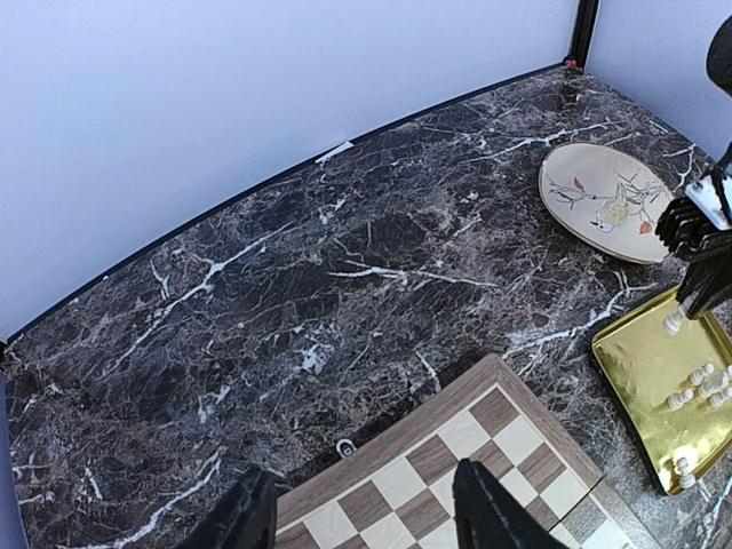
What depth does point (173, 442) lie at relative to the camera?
319 millimetres

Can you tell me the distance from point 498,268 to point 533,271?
0.127 ft

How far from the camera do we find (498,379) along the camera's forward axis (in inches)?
11.71

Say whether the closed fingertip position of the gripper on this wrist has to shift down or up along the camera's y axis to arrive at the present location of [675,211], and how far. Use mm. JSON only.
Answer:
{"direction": "up", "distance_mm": 92}

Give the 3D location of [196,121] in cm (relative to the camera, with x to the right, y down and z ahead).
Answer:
(-18.6, -17.9, 40.7)

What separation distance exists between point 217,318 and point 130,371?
0.379ft

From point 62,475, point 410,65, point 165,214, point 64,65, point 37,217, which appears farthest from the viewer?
point 410,65

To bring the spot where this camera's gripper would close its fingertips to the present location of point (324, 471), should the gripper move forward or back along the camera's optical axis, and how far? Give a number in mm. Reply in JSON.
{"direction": "forward", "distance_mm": 181}

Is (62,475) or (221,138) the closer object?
(62,475)

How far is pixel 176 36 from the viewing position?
32.4 centimetres

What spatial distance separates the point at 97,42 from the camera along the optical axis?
281 mm

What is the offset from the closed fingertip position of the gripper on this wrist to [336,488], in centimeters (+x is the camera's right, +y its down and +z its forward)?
(-1.7, 10.5, 17.2)

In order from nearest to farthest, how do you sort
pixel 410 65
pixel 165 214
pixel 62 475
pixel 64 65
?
pixel 64 65 < pixel 62 475 < pixel 165 214 < pixel 410 65

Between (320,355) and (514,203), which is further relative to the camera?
(514,203)

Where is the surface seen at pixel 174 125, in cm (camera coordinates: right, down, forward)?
(-20.8, -17.2, 39.5)

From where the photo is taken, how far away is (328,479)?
26.9cm

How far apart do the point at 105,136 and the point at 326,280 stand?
296 millimetres

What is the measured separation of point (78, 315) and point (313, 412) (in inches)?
13.25

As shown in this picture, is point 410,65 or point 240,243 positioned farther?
point 410,65

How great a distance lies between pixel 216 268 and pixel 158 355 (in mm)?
118

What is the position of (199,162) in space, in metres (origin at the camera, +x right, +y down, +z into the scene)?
(-0.194, -0.140, 0.448)

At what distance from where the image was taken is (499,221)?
1.380 feet

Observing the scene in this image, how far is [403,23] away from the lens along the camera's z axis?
0.451m

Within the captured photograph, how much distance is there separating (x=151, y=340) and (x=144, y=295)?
0.064 metres

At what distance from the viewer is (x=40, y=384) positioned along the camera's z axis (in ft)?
1.187

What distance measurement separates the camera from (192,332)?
383 millimetres

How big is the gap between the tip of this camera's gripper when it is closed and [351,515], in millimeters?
201
